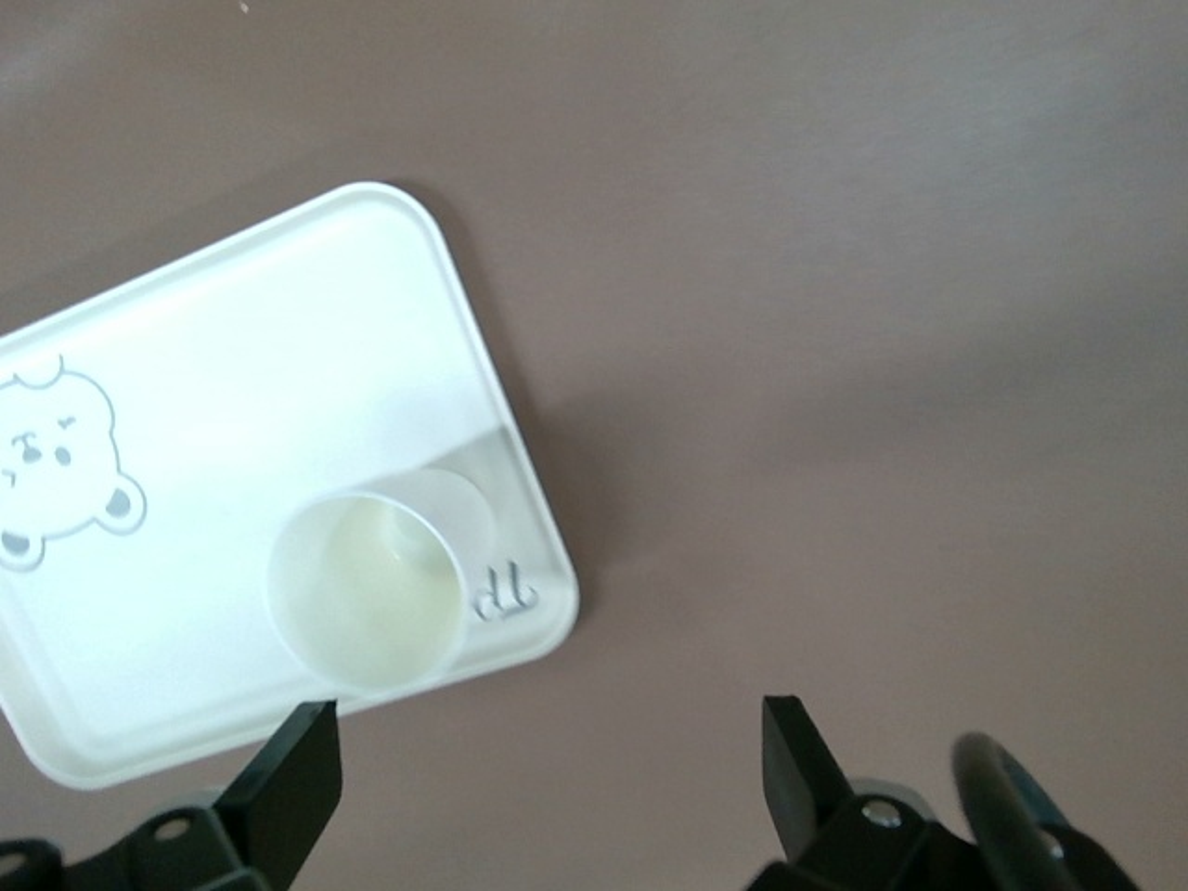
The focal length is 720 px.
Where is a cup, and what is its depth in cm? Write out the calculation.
Position in the image: (377, 565)
Endpoints: (271, 617), (488, 556)
Size in pixels = √((488 − 271)² + (617 − 556)²) = 225 px
Real size ≈ 9.4 cm
Distance from the camera = focal length × real size ÷ size in pixels = 720 × 9.4 ÷ 225 = 30.1 cm
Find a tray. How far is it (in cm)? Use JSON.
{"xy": [303, 361], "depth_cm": 31.7}
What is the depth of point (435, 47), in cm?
28.9
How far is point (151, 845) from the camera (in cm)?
9.9
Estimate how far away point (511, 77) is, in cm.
28.9
